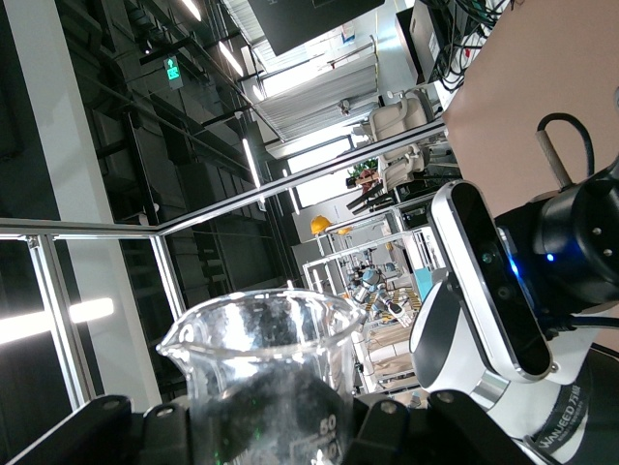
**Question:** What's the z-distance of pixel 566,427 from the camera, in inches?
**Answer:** Pixel 566,427 has a depth from the camera of 10.9 in.

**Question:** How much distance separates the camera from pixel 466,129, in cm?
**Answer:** The camera is separated from pixel 466,129 by 107.8 cm.

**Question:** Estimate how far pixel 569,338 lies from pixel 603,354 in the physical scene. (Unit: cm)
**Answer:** The 3D distance between pixel 603,354 and pixel 569,338 comes to 10.9 cm.

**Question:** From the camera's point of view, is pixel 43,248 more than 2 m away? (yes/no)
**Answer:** no

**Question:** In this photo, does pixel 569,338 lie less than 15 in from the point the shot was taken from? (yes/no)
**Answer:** yes

